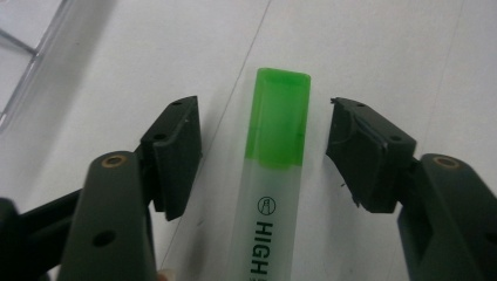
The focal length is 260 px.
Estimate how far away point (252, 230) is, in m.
0.097
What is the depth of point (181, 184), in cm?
8.0
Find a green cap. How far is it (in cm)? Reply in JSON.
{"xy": [278, 117], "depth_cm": 10.3}
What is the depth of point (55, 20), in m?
0.120
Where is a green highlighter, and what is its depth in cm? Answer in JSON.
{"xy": [261, 249], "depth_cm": 9.5}
